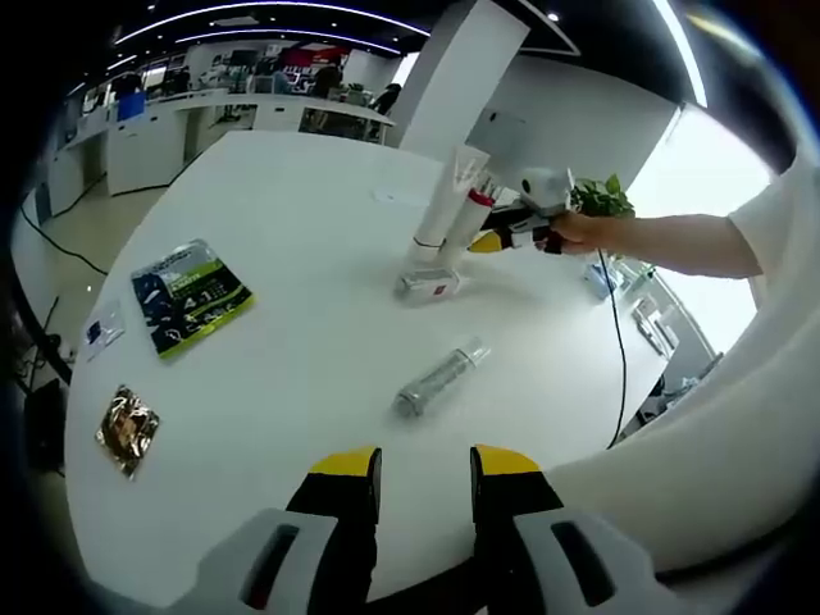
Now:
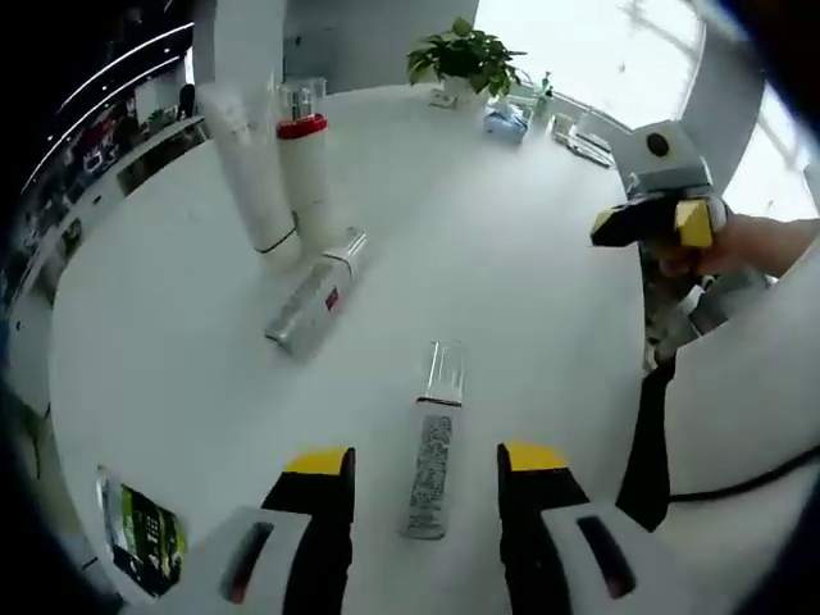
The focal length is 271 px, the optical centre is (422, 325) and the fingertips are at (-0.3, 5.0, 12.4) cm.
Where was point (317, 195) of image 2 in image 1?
[463, 239]
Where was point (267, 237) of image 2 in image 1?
[424, 237]
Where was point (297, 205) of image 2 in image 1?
[451, 237]
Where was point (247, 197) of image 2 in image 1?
[435, 211]
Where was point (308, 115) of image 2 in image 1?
[488, 195]
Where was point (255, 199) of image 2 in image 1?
[437, 216]
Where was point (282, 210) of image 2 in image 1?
[442, 232]
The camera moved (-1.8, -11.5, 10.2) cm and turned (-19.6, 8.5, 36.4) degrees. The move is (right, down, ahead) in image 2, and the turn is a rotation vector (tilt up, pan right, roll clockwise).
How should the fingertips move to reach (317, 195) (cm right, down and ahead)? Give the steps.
Same point in image 1: (463, 239)
Lens distortion: too large to triangulate
Estimated depth ≈ 20.4 cm
Right of the camera ≈ -9.2 cm
Down from the camera ≈ -11.3 cm
From the fingertips = (right, down, depth) - fingertips = (-9.2, -11.3, 20.4) - (-0.3, 5.0, 12.4) = (-8.9, -16.3, 8.0) cm
If I closed now, would that point be between the fingertips? no
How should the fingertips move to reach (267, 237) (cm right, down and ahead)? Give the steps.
Same point in image 1: (424, 237)
Lens distortion: too large to triangulate
Estimated depth ≈ 19.1 cm
Right of the camera ≈ -13.0 cm
Down from the camera ≈ -7.3 cm
From the fingertips = (right, down, depth) - fingertips = (-13.0, -7.3, 19.1) - (-0.3, 5.0, 12.4) = (-12.7, -12.3, 6.7) cm
If I closed now, would that point be between the fingertips? no
